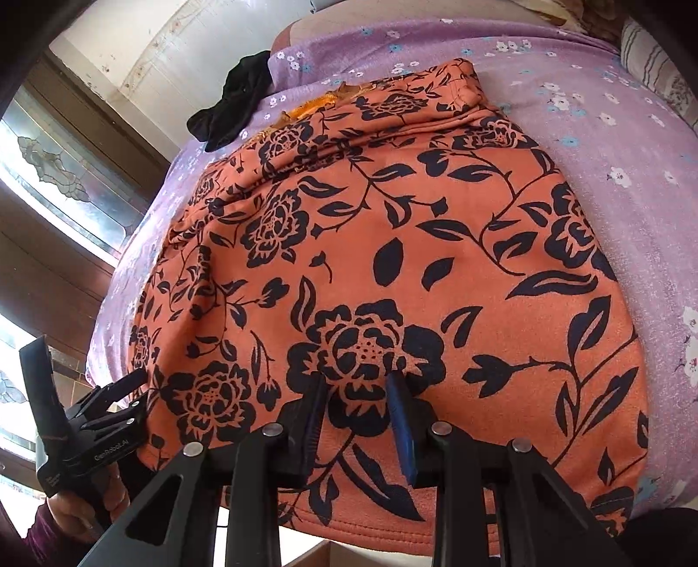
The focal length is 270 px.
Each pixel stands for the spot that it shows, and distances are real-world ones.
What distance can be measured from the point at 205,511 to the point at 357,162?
0.21 meters

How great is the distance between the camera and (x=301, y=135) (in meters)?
0.24

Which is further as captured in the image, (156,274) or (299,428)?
(156,274)

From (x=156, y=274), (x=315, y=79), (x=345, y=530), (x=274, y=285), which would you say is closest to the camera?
(x=345, y=530)

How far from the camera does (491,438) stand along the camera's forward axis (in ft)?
0.30

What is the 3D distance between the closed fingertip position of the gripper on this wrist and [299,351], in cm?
3.5

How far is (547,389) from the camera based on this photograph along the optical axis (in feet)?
0.29

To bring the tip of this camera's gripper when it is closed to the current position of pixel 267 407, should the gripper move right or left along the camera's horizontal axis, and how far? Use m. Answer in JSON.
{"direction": "left", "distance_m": 0.051}

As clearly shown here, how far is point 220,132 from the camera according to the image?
1.638 feet

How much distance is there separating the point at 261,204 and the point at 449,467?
25.4cm

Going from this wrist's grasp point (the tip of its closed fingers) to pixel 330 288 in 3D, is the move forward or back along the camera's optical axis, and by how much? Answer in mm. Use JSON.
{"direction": "forward", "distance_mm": 31}

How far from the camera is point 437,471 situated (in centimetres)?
6.2

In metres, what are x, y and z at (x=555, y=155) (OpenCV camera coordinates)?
(0.160, -0.121, 0.142)

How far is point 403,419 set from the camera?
82 mm

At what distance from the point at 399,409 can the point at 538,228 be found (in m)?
0.12

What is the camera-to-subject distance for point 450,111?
0.598 ft

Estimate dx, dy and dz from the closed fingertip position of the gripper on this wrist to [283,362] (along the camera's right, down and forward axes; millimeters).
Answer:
(-40, -6, 11)

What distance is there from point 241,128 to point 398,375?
651 millimetres

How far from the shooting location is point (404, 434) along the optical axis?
0.08 metres

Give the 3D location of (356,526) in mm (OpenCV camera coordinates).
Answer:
(1, 107, 99)

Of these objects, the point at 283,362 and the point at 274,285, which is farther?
the point at 274,285

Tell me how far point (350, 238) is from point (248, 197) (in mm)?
163

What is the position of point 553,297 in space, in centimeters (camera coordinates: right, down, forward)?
(9.2, -0.5, 9.9)

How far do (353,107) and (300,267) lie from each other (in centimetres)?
20.2

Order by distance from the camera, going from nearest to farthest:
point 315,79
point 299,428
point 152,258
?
point 299,428 < point 152,258 < point 315,79

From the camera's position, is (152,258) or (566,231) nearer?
(566,231)

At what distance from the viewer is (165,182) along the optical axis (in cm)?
66.9
